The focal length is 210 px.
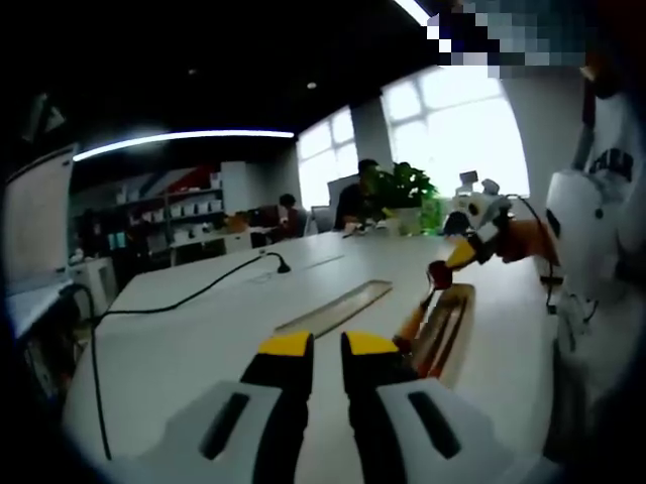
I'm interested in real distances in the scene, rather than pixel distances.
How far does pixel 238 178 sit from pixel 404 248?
16.916 ft

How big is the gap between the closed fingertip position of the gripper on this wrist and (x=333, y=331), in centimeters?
15.7

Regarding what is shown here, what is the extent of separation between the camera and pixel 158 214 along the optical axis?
11.562 feet

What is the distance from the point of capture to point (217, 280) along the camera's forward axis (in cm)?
43.8

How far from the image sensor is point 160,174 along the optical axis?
3.544 metres

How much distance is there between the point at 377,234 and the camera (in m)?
1.084

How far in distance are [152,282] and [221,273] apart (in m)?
0.293

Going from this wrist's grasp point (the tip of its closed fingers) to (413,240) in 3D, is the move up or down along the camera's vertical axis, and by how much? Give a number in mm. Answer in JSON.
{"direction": "up", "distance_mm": 47}

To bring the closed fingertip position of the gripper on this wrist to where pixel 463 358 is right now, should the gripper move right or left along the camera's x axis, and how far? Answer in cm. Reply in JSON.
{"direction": "right", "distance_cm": 13.9}

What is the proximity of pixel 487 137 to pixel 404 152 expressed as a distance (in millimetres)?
1191

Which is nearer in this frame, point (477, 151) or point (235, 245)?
point (477, 151)

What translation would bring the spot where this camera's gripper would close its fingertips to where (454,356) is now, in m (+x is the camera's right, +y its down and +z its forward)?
(0.132, 0.070, 0.040)

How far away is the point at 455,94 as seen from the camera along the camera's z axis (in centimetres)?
177.0

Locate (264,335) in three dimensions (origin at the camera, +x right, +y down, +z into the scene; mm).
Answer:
(-90, 133, 263)

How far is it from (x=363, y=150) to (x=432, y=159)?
1145mm

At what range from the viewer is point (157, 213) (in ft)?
11.497

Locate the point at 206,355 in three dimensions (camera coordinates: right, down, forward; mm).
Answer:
(-158, 149, 208)

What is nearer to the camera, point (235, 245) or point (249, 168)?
point (235, 245)

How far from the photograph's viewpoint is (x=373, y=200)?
1064mm

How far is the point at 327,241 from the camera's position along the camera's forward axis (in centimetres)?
104.0

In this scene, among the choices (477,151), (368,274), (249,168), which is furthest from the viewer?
(249,168)

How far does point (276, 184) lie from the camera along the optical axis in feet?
16.933

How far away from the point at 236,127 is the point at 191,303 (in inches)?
168.88

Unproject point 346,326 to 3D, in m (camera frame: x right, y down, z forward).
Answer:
(0.024, 0.119, 0.272)

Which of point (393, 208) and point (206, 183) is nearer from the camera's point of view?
point (393, 208)

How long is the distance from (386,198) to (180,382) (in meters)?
1.043

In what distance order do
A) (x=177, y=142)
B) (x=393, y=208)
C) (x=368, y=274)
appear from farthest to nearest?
(x=177, y=142), (x=393, y=208), (x=368, y=274)
